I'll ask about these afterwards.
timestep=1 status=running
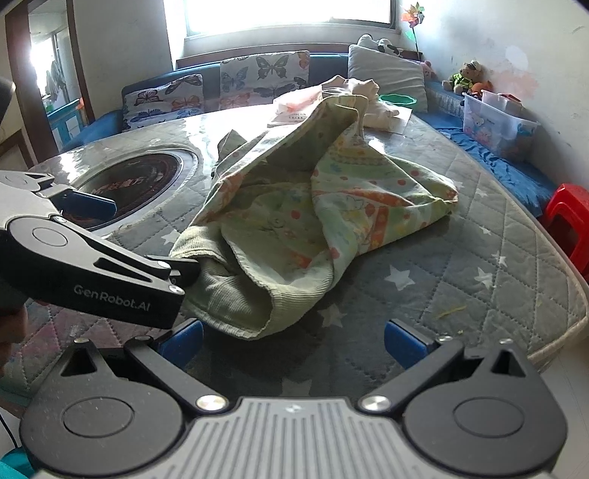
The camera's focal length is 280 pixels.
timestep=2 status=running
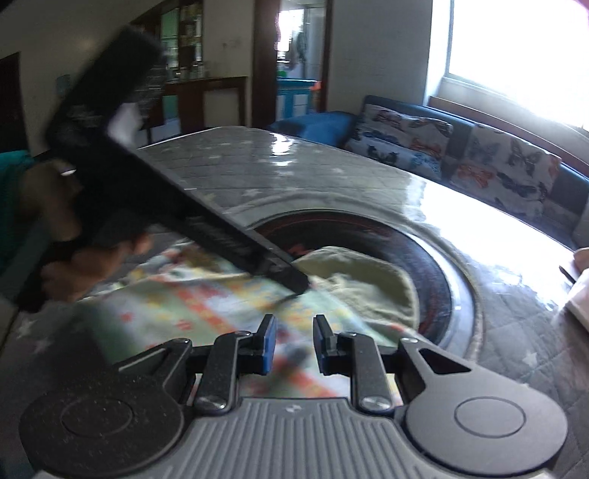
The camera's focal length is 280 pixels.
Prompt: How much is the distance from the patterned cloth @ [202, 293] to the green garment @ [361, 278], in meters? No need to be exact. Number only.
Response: 0.13

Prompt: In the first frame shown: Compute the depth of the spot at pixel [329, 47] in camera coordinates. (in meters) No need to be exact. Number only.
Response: 1.95

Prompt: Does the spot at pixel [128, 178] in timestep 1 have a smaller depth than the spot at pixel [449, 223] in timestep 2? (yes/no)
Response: No.

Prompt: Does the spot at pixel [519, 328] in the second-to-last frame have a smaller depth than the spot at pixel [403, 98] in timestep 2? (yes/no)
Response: Yes.

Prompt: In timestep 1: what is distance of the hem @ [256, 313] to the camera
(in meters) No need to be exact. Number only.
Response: 0.16

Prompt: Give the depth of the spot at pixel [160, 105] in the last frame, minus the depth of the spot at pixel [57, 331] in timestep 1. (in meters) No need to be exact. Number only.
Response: 3.31

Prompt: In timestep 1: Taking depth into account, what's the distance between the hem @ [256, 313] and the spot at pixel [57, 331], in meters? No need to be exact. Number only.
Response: 0.21

